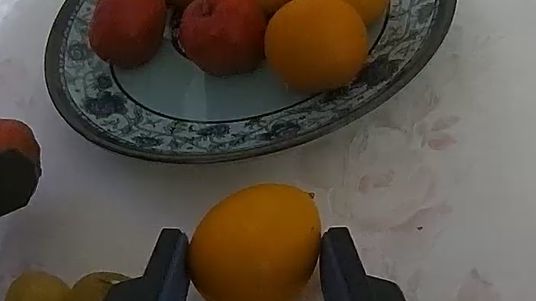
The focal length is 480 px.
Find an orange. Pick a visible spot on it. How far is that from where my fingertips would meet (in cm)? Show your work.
Where the fingertips would meet: pixel (258, 251), depth: about 12.9 cm
Orange: pixel (254, 247), depth: about 10.9 cm
Forward = object depth - fingertip depth = 10.9 - 12.9 = -2.0 cm
Right of the fingertips: about -0.1 cm
Down from the fingertips: about -0.7 cm
Straight-line distance = sqrt(forward^2 + right^2 + down^2) = sqrt((-2.0)^2 + (-0.1)^2 + (-0.7)^2) = 2.1 cm
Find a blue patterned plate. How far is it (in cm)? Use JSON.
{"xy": [164, 112], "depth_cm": 17.2}
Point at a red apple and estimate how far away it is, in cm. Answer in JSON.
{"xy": [224, 21], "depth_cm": 15.8}
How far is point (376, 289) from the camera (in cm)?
9.3
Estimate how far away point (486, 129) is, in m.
0.14
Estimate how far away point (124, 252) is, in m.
0.15
